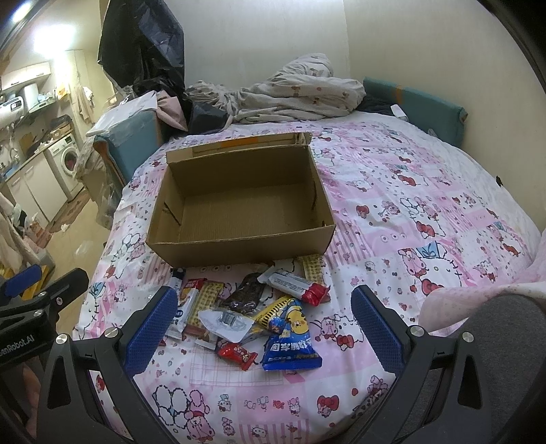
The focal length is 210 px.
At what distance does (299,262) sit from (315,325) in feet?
0.39

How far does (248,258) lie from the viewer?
342 mm

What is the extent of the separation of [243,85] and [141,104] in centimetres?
93.8

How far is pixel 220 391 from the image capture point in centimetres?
19.7

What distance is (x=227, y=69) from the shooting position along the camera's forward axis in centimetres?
134.8

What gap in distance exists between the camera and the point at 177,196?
42.0 centimetres

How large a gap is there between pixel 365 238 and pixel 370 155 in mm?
395

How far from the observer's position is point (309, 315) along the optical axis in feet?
0.89

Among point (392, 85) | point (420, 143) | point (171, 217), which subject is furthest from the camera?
point (392, 85)

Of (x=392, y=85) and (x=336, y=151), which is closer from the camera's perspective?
(x=336, y=151)

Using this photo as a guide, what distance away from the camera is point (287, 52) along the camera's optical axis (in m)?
1.27

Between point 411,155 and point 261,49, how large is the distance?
144.9cm

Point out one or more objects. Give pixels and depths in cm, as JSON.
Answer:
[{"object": "blue bag", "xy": [289, 337], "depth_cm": 21.8}, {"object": "dark packet", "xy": [245, 294], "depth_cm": 29.9}, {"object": "small red packet", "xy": [236, 352], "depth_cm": 22.5}]

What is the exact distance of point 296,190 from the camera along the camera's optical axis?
1.457 ft

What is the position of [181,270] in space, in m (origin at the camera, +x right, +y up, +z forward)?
(-0.151, -0.078, 0.356)

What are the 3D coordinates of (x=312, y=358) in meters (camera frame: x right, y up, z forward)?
(0.057, -0.156, 0.212)

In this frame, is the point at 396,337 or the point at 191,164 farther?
the point at 191,164

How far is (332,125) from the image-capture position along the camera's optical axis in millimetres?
894
